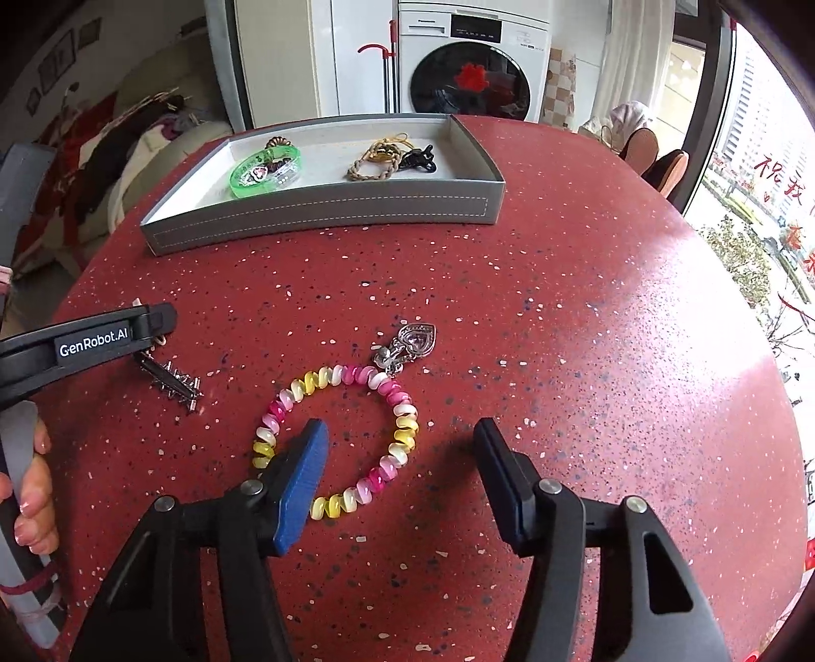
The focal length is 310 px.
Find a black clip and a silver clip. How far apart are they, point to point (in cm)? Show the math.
Black clip: pixel (414, 159), depth ≈ 25.2 cm
Silver clip: pixel (414, 341), depth ≈ 14.7 cm
Difference across the image ≈ 17.1 cm
Depth difference = 25.2 - 14.7 = 10.5 cm
Total distance = √(difference across the image² + depth difference²) = √(17.1² + 10.5²) = 20.1 cm
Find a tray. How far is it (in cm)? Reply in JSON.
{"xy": [199, 212], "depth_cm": 17.9}
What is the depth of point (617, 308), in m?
0.167
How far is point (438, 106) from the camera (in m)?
0.994
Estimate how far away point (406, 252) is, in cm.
19.2
